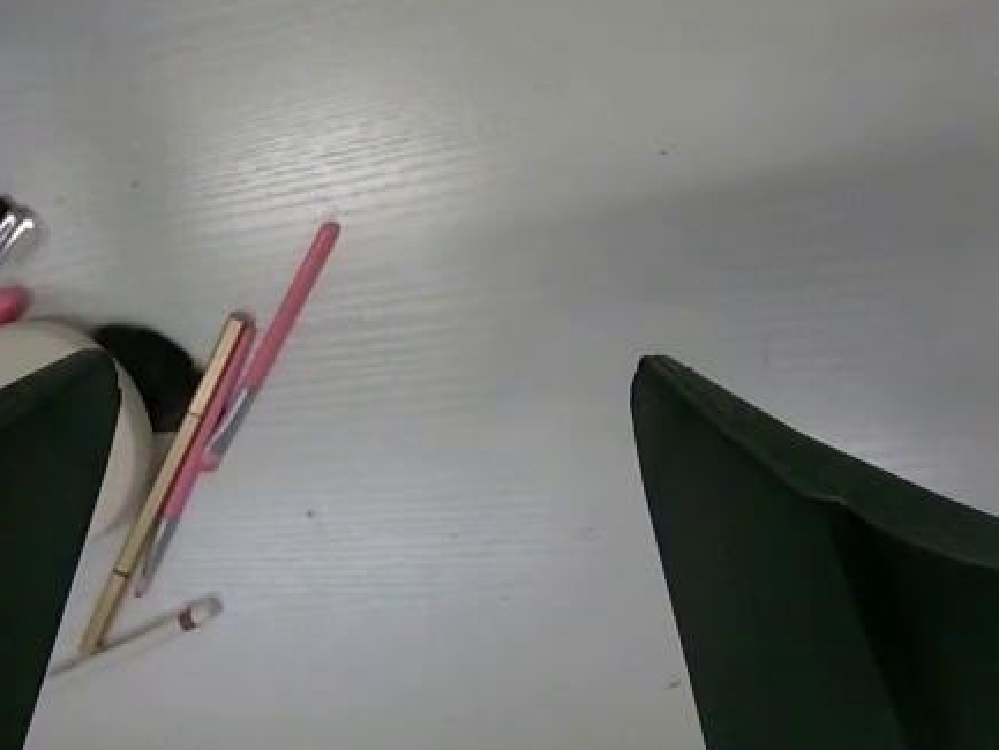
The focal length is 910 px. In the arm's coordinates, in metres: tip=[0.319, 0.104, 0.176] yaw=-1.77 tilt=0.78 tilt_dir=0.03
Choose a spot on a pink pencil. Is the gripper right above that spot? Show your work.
Pink pencil: pixel (275, 331)
Where the gripper would land: (497, 261)
Error right in the image ≈ -0.078 m
Error up in the image ≈ -0.026 m
Image right, in the arm's axes = (cos(yaw), sin(yaw)) = (cos(-1.77), sin(-1.77)) = (-0.198, -0.980)
Image up, in the arm's axes = (-sin(yaw), cos(yaw)) = (0.980, -0.198)
Move = error right · image right + error up · image up = -0.078 · (-0.198, -0.980) + (-0.026) · (0.980, -0.198) = (-0.010, 0.082) m
Target = tip + move = (0.319, 0.104) + (-0.010, 0.082) = (0.309, 0.186) m
Distance to move = √((-0.010)² + 0.082²) = 0.083 m
Lined up (within 0.02 m)? 0.083 ≥ 0.02, so no
